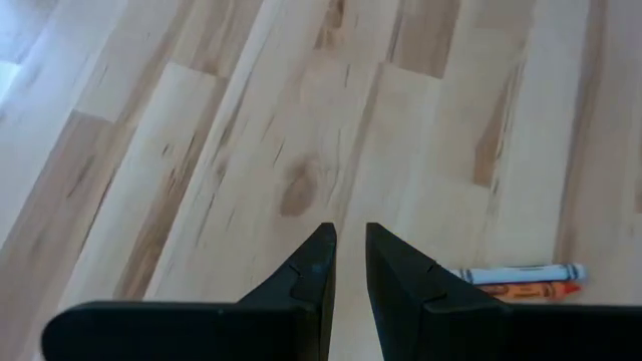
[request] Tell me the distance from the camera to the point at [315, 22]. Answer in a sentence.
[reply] The camera's distance to the point at [315, 22] comes out to 22.0 cm.
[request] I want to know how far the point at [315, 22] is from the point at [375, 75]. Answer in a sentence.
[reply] The real-world distance between the point at [315, 22] and the point at [375, 75] is approximately 5.6 cm.
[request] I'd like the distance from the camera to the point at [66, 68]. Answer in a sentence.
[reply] From the viewpoint of this photo, the point at [66, 68] is 20.9 cm away.
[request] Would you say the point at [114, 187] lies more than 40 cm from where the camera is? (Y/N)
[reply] N
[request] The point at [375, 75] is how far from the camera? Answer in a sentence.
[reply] From where the picture was taken, the point at [375, 75] is about 21.3 cm away.
